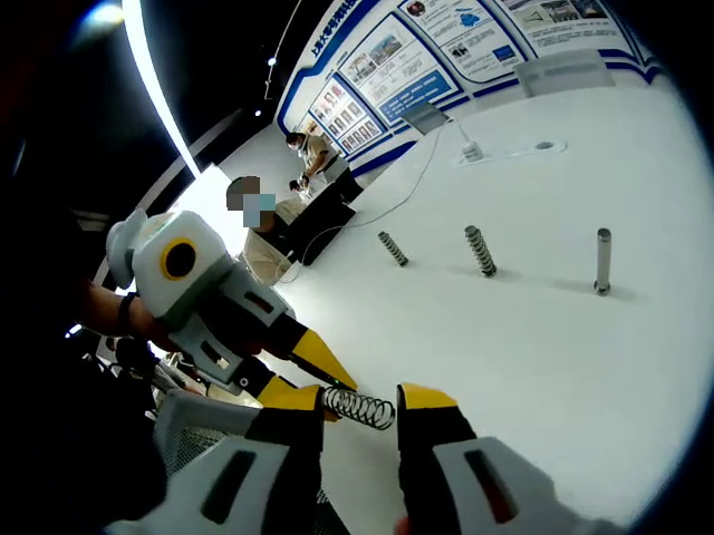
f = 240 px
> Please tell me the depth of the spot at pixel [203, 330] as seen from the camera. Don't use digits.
five inches
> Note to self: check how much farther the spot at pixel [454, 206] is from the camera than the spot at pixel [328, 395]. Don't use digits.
nine inches
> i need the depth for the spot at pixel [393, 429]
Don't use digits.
six inches
